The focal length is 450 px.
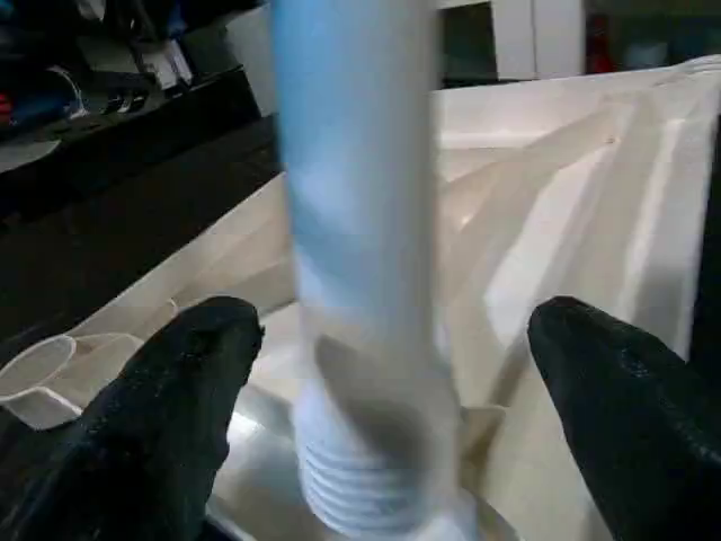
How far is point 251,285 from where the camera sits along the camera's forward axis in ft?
1.13

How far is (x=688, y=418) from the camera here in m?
0.07

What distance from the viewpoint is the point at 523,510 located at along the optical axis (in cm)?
16.9

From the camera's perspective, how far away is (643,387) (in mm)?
77

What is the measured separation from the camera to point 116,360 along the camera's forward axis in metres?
0.30

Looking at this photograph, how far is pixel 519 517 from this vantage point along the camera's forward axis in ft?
0.55

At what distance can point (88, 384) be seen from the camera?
0.29m

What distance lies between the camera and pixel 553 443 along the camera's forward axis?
0.612ft

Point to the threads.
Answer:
(366, 486)

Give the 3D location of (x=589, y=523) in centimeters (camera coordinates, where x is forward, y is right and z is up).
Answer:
(16.0, 8.4, -9.1)
